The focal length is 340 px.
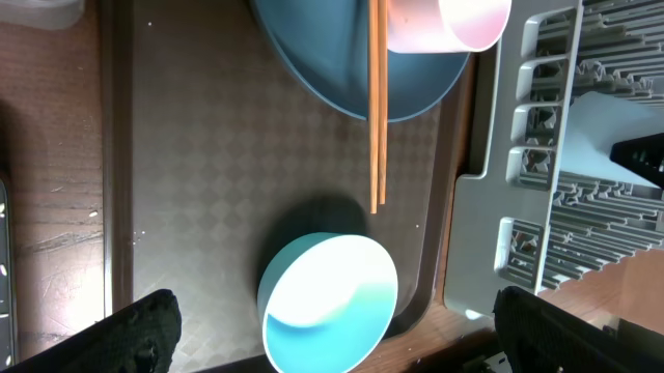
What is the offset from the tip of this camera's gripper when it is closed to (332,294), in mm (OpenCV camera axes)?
(-1, 65, 213)

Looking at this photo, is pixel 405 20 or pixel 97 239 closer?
pixel 97 239

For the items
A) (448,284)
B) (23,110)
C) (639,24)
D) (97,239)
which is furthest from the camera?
(639,24)

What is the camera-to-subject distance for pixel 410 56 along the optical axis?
0.969ft

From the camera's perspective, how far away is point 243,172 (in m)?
0.248

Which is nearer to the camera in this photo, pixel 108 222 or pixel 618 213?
pixel 108 222

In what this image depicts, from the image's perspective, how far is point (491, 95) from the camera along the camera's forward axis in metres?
0.340

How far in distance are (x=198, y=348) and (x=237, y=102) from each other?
0.610ft

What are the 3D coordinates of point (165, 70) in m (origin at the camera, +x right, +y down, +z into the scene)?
(-0.106, -0.073, 0.211)

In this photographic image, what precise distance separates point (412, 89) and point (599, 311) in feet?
2.346

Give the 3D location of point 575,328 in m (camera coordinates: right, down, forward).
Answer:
(0.048, 0.028, 0.066)

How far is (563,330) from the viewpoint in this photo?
66 millimetres

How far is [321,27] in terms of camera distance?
10.20 inches

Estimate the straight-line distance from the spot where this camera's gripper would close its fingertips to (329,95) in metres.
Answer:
0.171

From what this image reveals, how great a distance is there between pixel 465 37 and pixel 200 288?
10.27 inches

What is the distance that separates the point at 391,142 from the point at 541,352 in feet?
0.851

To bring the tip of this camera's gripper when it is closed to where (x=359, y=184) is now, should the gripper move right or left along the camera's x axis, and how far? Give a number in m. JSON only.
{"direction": "right", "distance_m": 0.024}

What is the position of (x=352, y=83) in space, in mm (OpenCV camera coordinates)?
(15, -86, 279)

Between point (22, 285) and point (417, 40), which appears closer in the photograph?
point (22, 285)

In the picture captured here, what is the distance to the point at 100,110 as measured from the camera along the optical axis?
198 millimetres

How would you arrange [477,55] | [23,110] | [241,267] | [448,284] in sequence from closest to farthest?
1. [23,110]
2. [241,267]
3. [477,55]
4. [448,284]

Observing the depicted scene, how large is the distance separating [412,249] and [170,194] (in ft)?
0.788

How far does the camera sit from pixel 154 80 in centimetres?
20.9

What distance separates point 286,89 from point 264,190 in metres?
0.078

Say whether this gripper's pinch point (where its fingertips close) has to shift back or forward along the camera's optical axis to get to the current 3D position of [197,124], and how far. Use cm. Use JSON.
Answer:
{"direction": "forward", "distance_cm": 13.1}

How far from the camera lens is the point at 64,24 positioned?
0.182 m

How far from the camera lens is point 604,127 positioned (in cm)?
29.9
